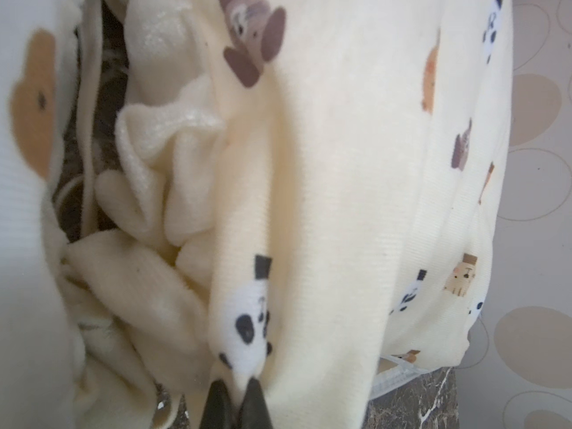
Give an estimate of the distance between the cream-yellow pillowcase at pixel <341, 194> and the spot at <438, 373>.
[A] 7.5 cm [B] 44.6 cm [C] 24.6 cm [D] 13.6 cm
B
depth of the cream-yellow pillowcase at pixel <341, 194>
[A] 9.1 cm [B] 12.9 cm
A
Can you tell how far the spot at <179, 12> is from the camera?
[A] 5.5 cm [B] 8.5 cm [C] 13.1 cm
B
